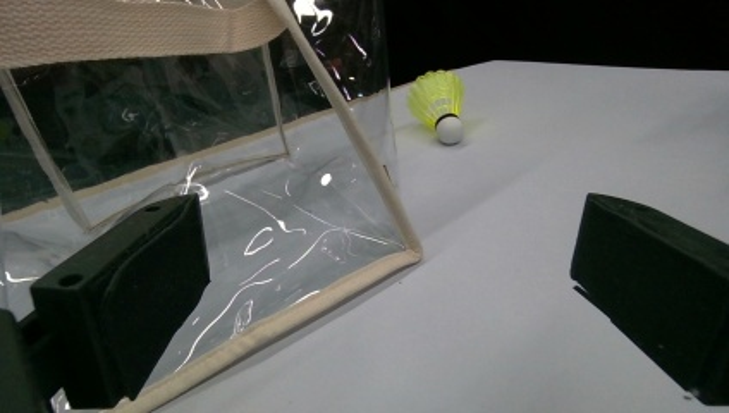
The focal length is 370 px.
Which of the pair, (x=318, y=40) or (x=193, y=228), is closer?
(x=193, y=228)

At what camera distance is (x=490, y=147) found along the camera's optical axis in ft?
1.177

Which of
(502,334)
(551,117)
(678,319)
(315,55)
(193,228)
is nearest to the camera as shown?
(678,319)

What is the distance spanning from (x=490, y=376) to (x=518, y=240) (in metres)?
0.101

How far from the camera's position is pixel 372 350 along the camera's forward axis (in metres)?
0.176

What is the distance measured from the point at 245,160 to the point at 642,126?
0.394 metres

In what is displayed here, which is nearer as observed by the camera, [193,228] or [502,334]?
[193,228]

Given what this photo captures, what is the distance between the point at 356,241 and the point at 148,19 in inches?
6.50

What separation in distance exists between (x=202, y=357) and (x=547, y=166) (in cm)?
28.8

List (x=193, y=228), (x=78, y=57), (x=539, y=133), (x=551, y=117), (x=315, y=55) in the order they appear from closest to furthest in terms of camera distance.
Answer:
1. (x=193, y=228)
2. (x=78, y=57)
3. (x=315, y=55)
4. (x=539, y=133)
5. (x=551, y=117)

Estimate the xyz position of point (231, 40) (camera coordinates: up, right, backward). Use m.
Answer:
(0.096, -0.077, -0.214)

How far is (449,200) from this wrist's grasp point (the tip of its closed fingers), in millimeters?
179

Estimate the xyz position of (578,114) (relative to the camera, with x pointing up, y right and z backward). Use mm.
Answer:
(100, 232, -403)

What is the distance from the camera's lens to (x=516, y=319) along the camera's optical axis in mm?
181

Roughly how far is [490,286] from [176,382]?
160 mm

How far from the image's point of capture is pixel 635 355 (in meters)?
0.157

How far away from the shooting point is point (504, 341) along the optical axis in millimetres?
171

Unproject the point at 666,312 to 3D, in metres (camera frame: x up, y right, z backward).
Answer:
(-0.018, 0.051, -0.063)

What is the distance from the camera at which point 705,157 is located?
0.955ft

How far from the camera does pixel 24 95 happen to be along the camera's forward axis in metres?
0.270

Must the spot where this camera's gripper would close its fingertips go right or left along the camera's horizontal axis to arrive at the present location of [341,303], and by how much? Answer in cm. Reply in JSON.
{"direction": "left", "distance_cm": 2.2}

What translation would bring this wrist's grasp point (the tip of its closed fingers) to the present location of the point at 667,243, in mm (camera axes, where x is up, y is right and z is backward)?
(1, 41, 52)

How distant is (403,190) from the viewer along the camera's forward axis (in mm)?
306

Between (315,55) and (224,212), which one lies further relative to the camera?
(224,212)

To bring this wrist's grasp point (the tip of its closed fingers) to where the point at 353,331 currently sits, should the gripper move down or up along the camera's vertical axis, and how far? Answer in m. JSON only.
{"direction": "down", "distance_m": 0.055}

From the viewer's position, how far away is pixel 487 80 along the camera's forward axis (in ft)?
1.891

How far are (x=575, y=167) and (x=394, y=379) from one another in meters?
0.238
